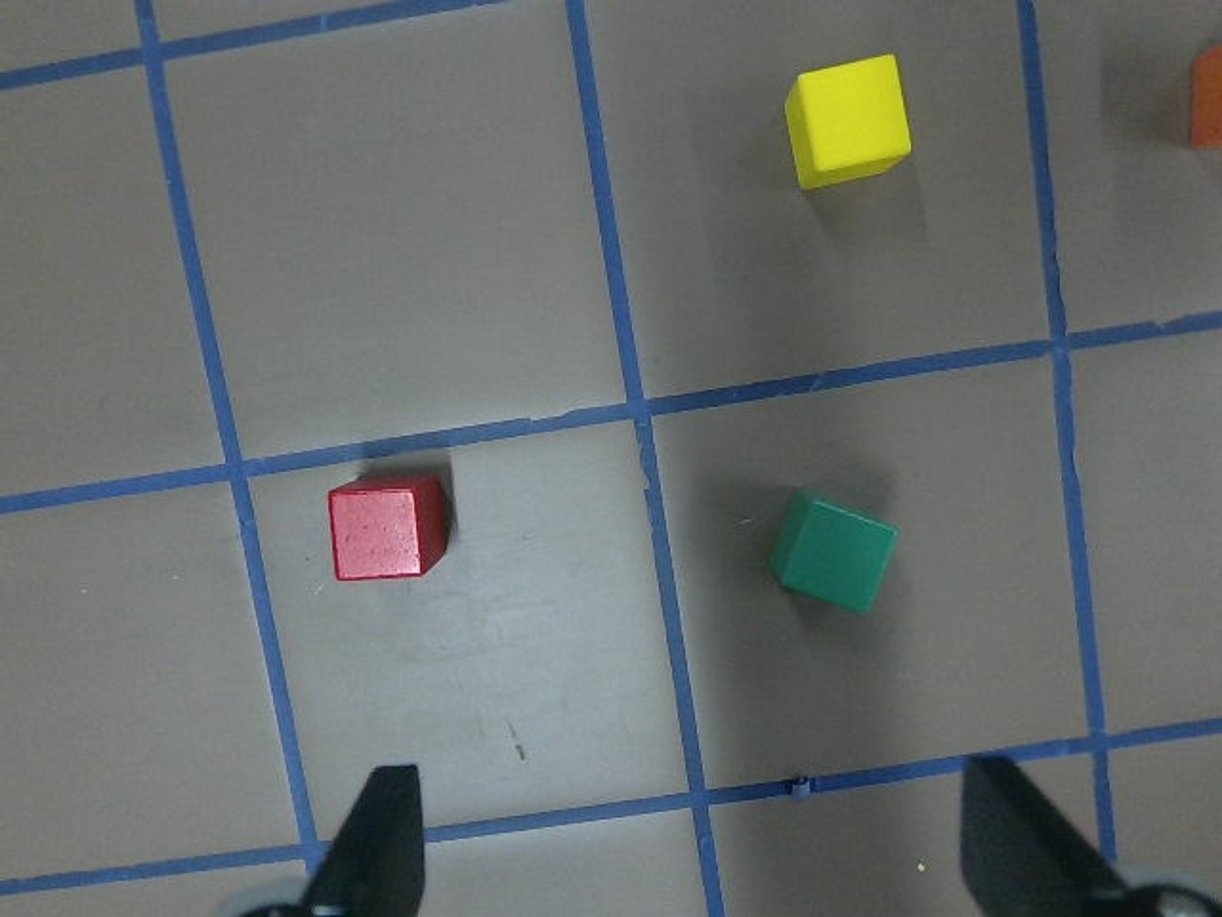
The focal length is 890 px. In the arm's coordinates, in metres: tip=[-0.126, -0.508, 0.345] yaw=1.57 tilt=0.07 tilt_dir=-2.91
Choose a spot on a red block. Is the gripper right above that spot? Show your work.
Red block: pixel (388, 520)
Where the gripper would land: (653, 535)
Gap right in the image: about -0.140 m
Gap up in the image: about 0.017 m
Image right, in the arm's axes = (cos(yaw), sin(yaw)) = (cos(1.57), sin(1.57)) = (0.001, 1.000)
Image up, in the arm's axes = (-sin(yaw), cos(yaw)) = (-1.000, 0.001)
Move = gap right * image right + gap up * image up = -0.140 * (0.001, 1.000) + 0.017 * (-1.000, 0.001) = (-0.017, -0.140) m
Target = tip + move = (-0.126, -0.508) + (-0.017, -0.140) = (-0.143, -0.648) m
Distance to move = sqrt((-0.017)^2 + (-0.140)^2) = 0.141 m
Lined up (within 0.02 m)? 0.141 >= 0.02, so no
